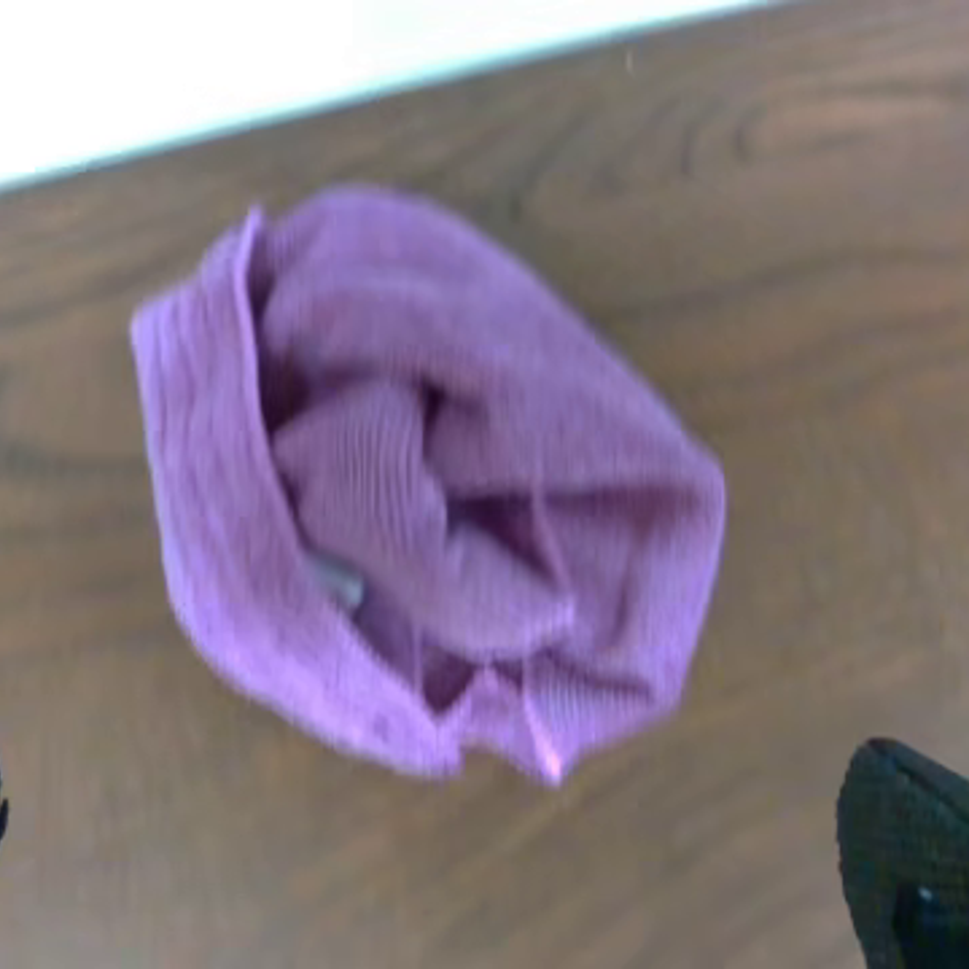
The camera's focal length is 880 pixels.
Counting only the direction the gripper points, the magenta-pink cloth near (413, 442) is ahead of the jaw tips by 10.0 cm.
